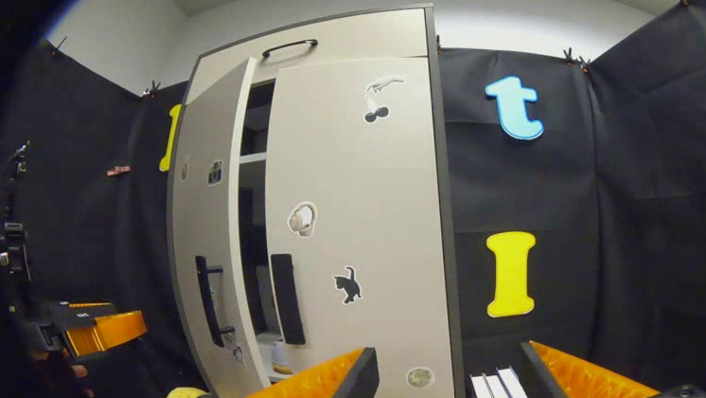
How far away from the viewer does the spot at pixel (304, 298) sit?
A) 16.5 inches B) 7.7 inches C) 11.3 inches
A)
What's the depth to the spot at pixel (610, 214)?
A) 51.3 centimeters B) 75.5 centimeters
B)
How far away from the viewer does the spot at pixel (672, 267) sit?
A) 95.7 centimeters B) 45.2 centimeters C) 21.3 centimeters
B)
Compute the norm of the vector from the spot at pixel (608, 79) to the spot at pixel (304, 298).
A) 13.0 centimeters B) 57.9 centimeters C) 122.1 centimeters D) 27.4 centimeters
C)
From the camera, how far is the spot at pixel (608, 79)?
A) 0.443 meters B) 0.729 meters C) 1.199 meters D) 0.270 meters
B)
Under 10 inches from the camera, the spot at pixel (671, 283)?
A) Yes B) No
B)
